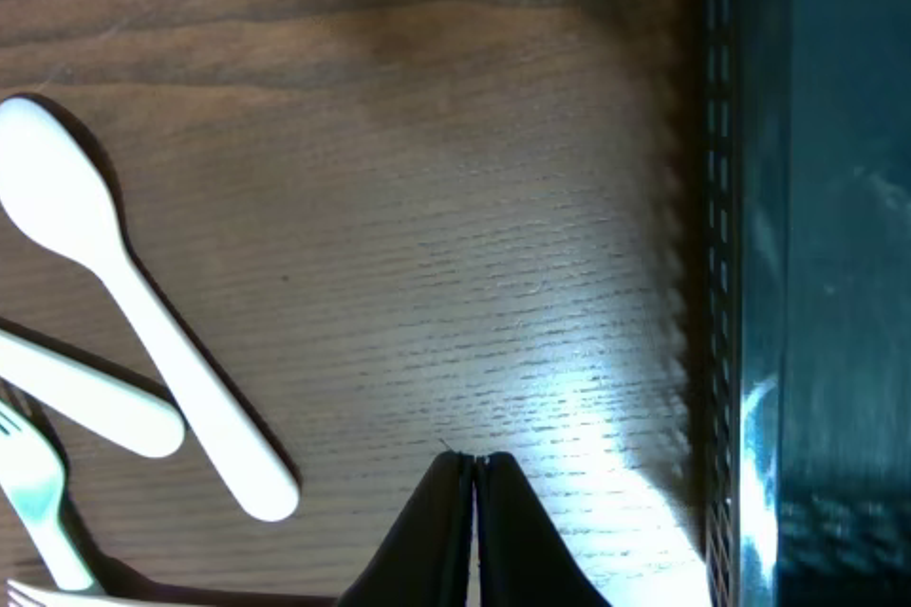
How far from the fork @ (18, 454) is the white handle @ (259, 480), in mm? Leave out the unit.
88

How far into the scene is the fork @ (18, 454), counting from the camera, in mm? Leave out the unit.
218

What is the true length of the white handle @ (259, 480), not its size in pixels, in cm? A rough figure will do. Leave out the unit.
10

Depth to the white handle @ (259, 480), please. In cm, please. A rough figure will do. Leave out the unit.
21

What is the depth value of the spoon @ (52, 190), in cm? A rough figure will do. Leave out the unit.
19

